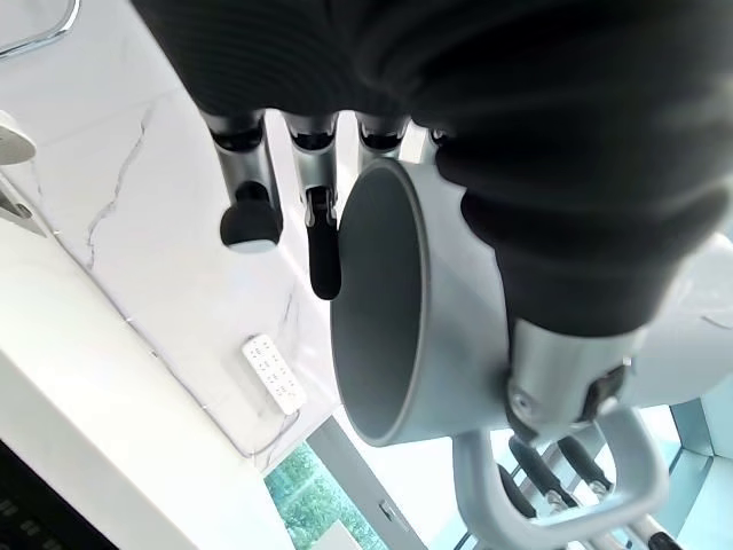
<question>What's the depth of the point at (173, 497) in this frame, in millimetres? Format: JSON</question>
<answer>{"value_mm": 332}</answer>
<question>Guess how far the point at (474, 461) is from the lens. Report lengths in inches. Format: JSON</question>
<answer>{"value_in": 4.0}</answer>
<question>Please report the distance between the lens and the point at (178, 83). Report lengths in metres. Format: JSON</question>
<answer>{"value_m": 0.757}</answer>
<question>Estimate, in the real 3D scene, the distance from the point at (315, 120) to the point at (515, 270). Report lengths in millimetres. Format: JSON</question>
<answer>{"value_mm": 84}</answer>
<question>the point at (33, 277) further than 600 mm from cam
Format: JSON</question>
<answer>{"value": false}</answer>
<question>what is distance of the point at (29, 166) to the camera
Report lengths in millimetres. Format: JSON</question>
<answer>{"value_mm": 650}</answer>
